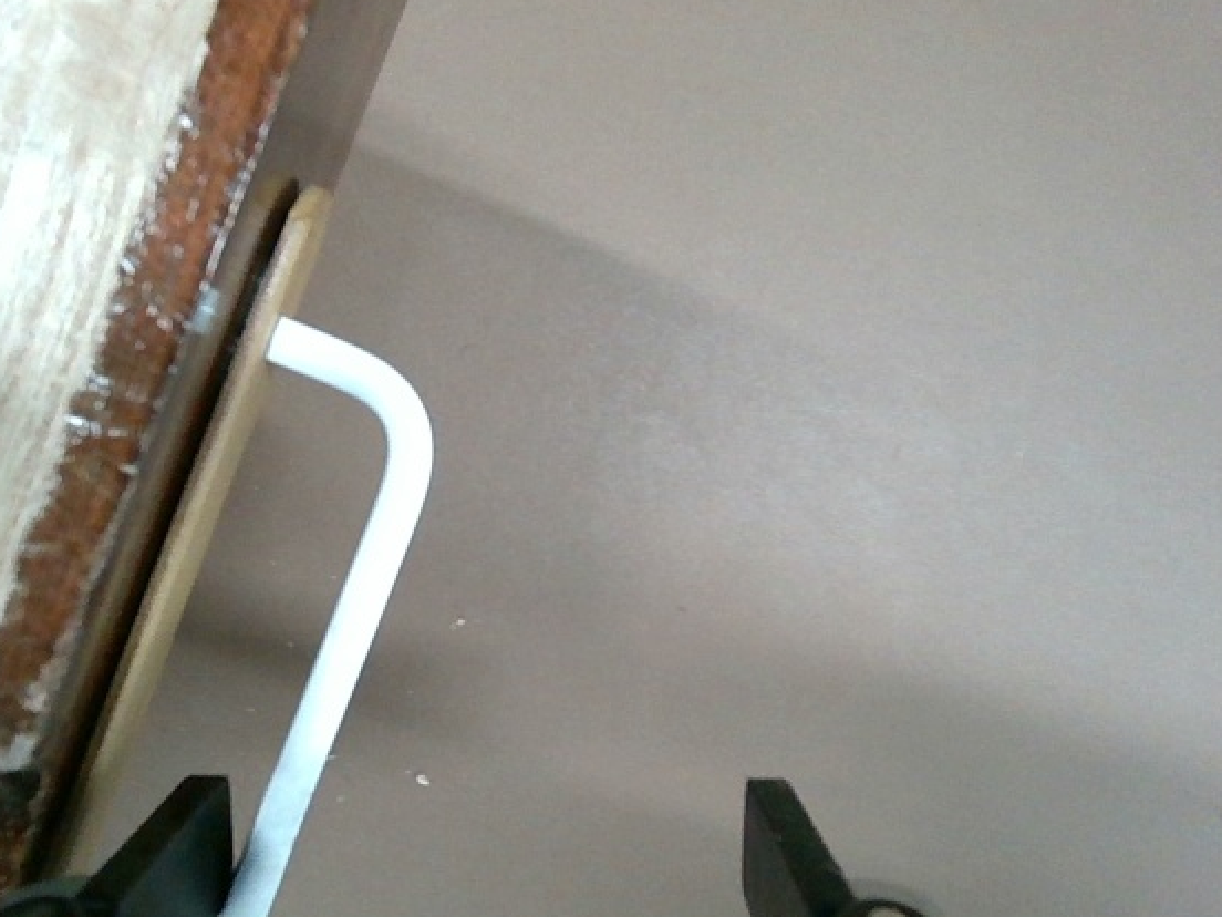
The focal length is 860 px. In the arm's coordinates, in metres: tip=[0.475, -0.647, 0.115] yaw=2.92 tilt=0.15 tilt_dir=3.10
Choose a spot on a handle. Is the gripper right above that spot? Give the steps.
Handle: at (359, 601)
Going straight down, the gripper lands at: (459, 662)
Gap right in the picture ≈ -0.020 m
Gap up in the picture ≈ 0.050 m
Picture right, in the arm's axes = (cos(yaw), sin(yaw)) = (cos(2.92), sin(2.92)) = (-0.976, 0.220)
Picture up, in the arm's axes = (-sin(yaw), cos(yaw)) = (-0.220, -0.976)
Move = gap right × picture right + gap up × picture up = -0.020 × (-0.976, 0.220) + 0.050 × (-0.220, -0.976) = (0.009, -0.053) m
New position = tip + move = (0.475, -0.647) + (0.009, -0.053) = (0.484, -0.700) m
Distance to move = √(0.009² + (-0.053)²) = 0.054 m
Lined up (within 0.02 m)? 0.054 ≥ 0.02, so no
